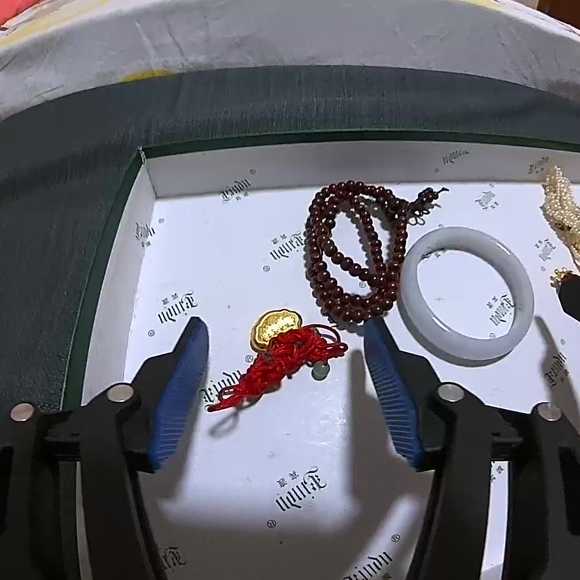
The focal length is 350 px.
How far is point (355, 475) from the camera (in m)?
0.102
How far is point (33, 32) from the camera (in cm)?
35.1
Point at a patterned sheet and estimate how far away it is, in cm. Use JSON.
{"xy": [241, 3], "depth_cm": 31.9}
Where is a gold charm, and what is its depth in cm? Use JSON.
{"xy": [275, 321], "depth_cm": 13.6}
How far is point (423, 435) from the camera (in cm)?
6.4
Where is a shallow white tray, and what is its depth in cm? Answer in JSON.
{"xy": [288, 501], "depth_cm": 9.7}
